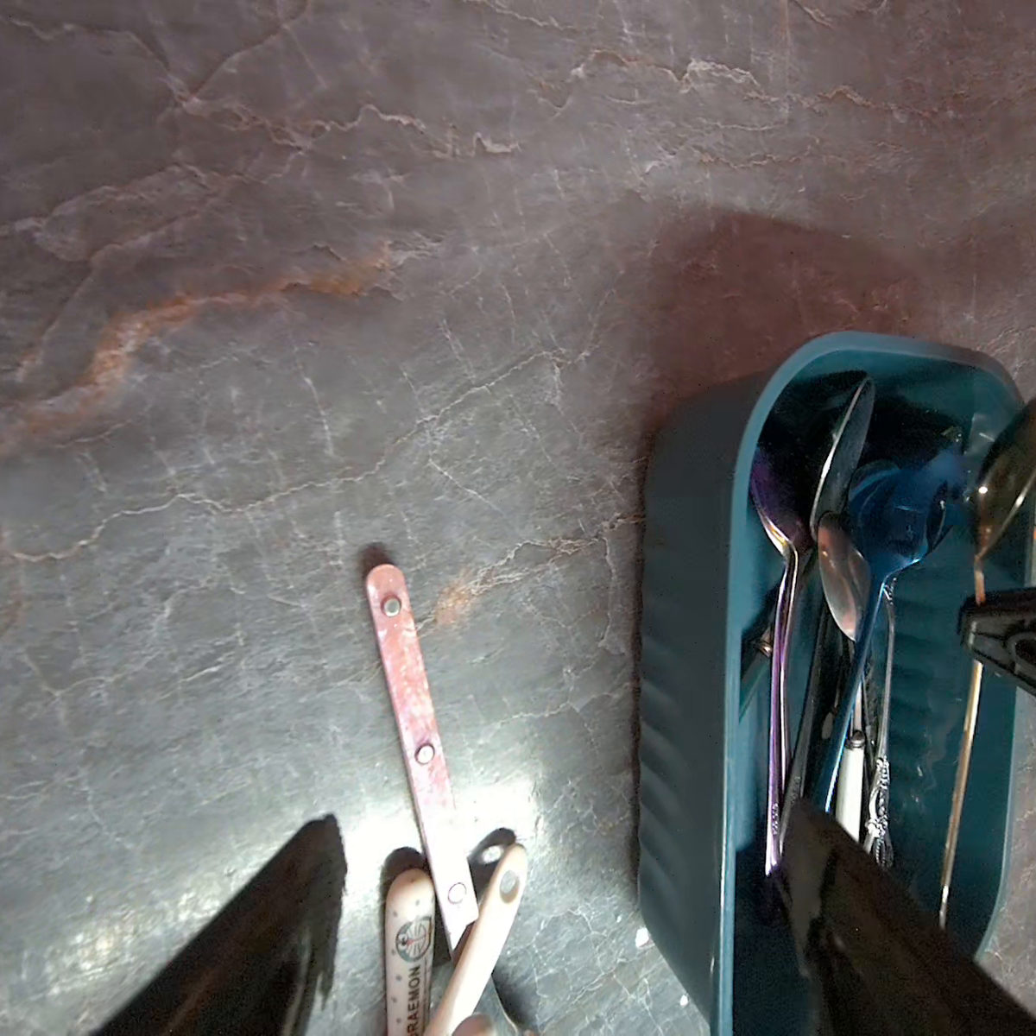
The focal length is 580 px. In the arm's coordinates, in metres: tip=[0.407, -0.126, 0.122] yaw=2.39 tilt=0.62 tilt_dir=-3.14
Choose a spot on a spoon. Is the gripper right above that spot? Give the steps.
Spoon: pixel (1019, 451)
Where the gripper would land: (420, 669)
Offset right in the picture ≈ 0.193 m
Offset up in the picture ≈ 0.064 m
Picture right, in the arm's axes = (cos(yaw), sin(yaw)) = (cos(2.39), sin(2.39)) = (-0.731, 0.683)
Picture up, in the arm's axes = (-sin(yaw), cos(yaw)) = (-0.683, -0.731)
Move = offset right × picture right + offset up × picture up = 0.193 × (-0.731, 0.683) + 0.064 × (-0.683, -0.731) = (-0.185, 0.085) m
New position = tip + move = (0.407, -0.126) + (-0.185, 0.085) = (0.222, -0.041) m
Distance to move = √((-0.185)² + 0.085²) = 0.204 m
Lined up (within 0.02 m)? 0.204 ≥ 0.02, so no
